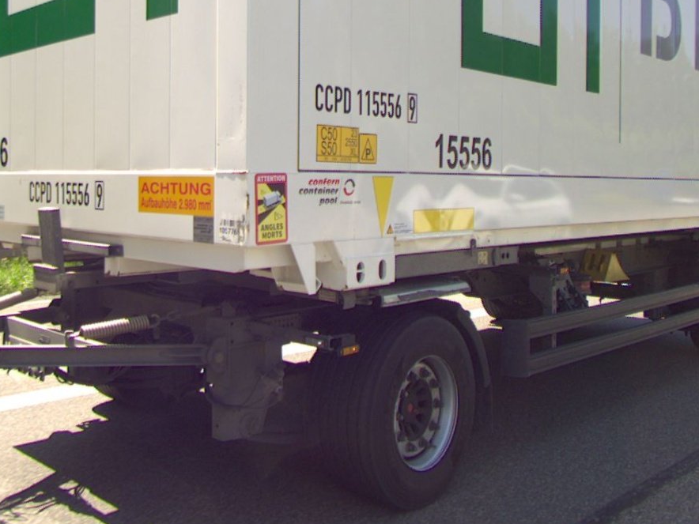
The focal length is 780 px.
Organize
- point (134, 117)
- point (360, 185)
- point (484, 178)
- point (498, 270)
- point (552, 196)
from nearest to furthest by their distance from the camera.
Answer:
point (360, 185) < point (134, 117) < point (484, 178) < point (552, 196) < point (498, 270)

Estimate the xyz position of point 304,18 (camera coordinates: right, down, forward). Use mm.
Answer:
(-167, -892, 2955)

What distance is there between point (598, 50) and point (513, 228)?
1.29 m

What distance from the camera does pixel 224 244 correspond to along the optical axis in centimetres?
336

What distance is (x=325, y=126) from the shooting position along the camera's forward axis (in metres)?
3.08

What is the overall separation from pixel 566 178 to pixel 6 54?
3.37 meters

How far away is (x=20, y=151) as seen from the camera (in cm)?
445

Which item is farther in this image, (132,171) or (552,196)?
(552,196)

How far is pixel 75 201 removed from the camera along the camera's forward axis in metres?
4.05

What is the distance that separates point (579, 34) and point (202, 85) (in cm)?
243

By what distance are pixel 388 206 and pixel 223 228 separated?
2.33 feet

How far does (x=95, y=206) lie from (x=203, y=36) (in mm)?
1084

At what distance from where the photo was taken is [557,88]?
4.52 meters

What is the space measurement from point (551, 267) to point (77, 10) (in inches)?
124

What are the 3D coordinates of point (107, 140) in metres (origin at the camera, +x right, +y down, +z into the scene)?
(-1.22, -0.59, 3.84)

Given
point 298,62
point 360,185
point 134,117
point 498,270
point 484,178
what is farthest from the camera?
point 498,270

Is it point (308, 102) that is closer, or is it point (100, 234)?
point (308, 102)

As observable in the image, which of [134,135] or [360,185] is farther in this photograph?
[134,135]

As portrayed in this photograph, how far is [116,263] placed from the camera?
12.1ft

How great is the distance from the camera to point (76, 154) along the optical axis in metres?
4.02

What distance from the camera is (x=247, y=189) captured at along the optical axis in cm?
318

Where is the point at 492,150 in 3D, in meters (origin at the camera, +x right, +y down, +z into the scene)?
(0.67, -0.52, 3.92)

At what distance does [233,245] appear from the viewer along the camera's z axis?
130 inches
